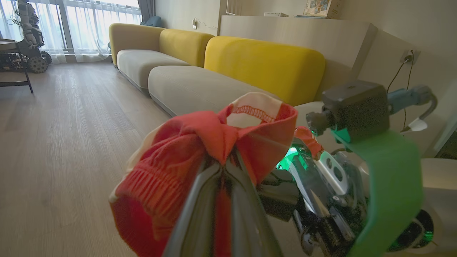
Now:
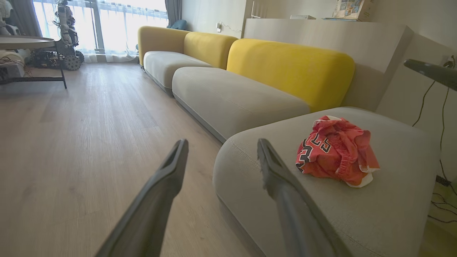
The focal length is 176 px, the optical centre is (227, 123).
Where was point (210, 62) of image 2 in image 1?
[187, 60]
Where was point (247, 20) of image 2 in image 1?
[223, 17]
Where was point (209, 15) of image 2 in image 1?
[184, 11]
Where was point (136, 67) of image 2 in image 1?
[110, 67]
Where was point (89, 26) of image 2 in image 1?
[55, 24]
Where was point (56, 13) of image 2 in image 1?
[16, 11]
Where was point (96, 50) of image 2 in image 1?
[64, 50]
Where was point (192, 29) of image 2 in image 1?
[167, 26]
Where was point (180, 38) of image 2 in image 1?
[155, 35]
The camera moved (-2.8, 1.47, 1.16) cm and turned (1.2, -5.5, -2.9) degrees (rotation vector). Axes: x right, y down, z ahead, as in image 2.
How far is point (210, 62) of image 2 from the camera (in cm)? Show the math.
Match in image 1: (187, 60)
Lens distortion: small
With the camera's turn undone = (187, 60) rotated by (-1.2, 5.5, 2.9) degrees = (208, 64)
Parallax in x = 208 - 210 = -2 px, too small to triangulate
Estimated depth ≈ 208.3 cm
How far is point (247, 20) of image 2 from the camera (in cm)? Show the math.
Match in image 1: (223, 17)
Lens distortion: small
With the camera's turn undone = (223, 17) rotated by (-1.2, 5.5, 2.9) degrees = (245, 22)
Parallax in x = 245 - 247 = -2 px, too small to triangulate
Estimated depth ≈ 200.7 cm
